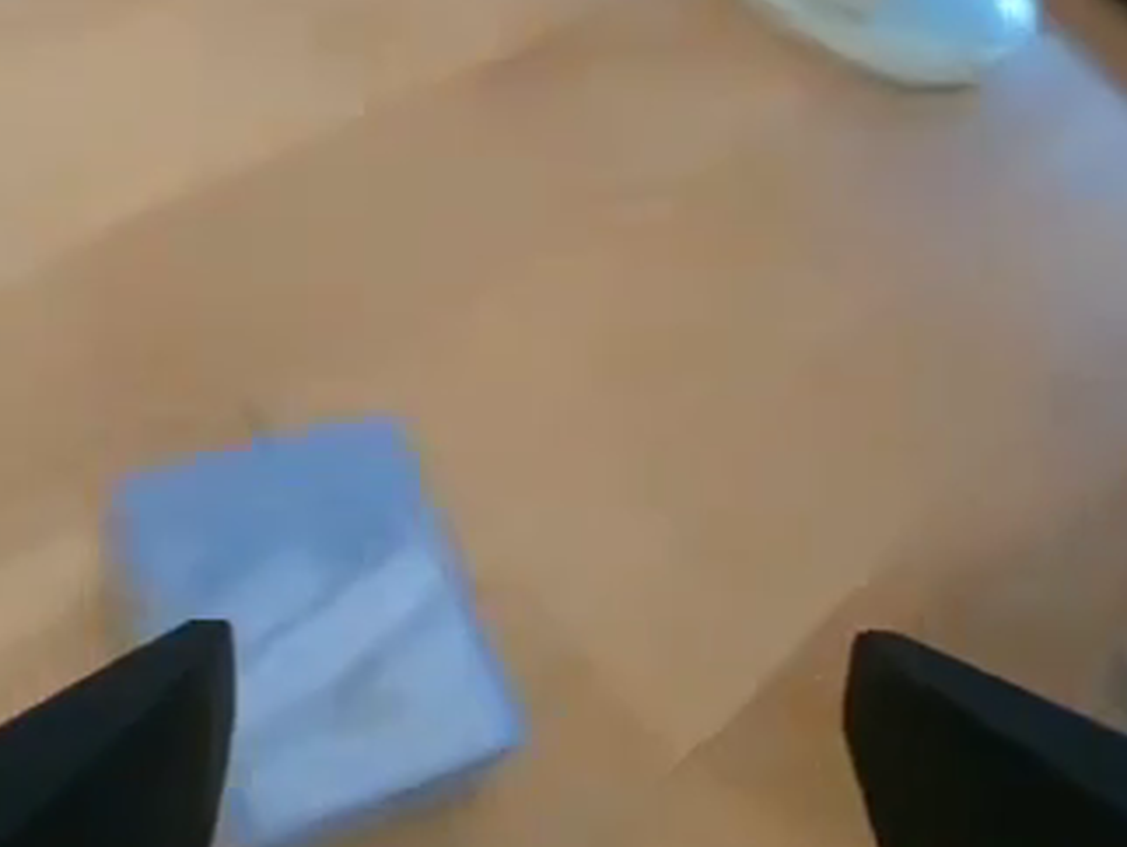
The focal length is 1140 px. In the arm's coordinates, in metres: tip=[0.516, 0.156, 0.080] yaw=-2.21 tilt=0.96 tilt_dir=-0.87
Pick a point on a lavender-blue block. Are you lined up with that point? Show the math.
Lavender-blue block: at (320, 631)
Going straight down, the gripper lands at: (391, 818)
Error right in the picture ≈ -0.012 m
Error up in the picture ≈ 0.023 m
Picture right, in the arm's axes = (cos(yaw), sin(yaw)) = (cos(-2.21), sin(-2.21)) = (-0.597, -0.803)
Picture up, in the arm's axes = (-sin(yaw), cos(yaw)) = (0.803, -0.597)
Move = error right * picture right + error up * picture up = -0.012 * (-0.597, -0.803) + 0.023 * (0.803, -0.597) = (0.026, -0.004) m
Goal = tip + move = (0.516, 0.156) + (0.026, -0.004) = (0.542, 0.152) m
Length of the move = sqrt(0.026^2 + (-0.004)^2) = 0.026 m
Lined up (within 0.02 m)? 0.026 >= 0.02, so no
